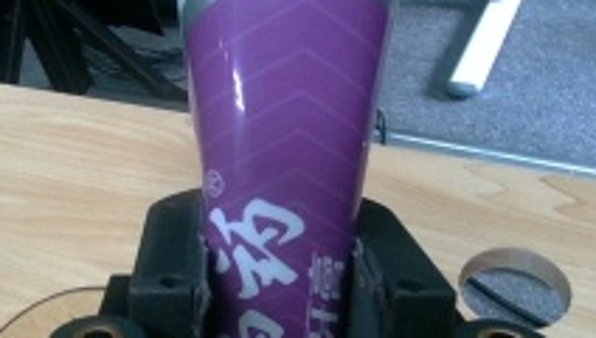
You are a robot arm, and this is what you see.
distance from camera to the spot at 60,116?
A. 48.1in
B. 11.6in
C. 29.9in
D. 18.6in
D. 18.6in
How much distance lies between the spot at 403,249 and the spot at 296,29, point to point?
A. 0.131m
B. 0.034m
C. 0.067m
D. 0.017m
B. 0.034m
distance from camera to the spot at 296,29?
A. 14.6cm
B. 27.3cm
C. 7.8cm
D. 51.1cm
C. 7.8cm
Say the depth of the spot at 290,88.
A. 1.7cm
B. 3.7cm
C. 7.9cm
C. 7.9cm
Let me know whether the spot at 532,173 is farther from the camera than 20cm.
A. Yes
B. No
A. Yes
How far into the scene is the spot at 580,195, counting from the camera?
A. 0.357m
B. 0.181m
A. 0.357m
